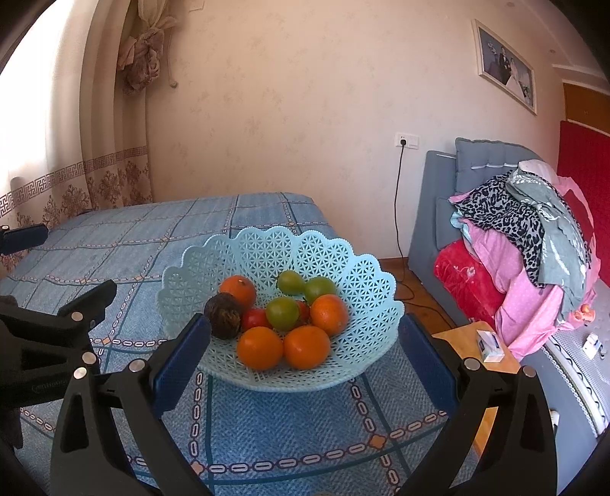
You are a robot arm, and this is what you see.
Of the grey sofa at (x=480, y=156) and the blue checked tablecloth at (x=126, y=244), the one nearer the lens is the blue checked tablecloth.
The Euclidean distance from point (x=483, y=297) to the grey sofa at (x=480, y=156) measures eight hundred eighty-five millimetres.
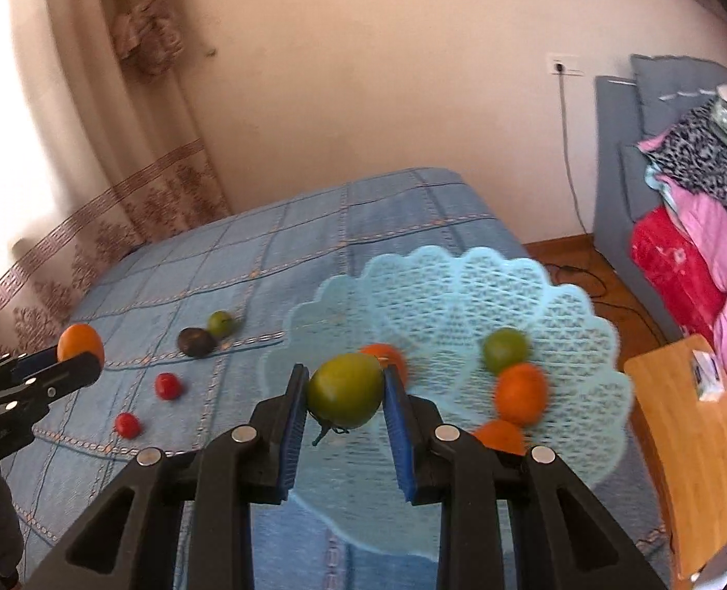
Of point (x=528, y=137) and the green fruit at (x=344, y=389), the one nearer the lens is the green fruit at (x=344, y=389).
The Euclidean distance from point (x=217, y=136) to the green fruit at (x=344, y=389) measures one thousand three hundred forty-two millimetres.
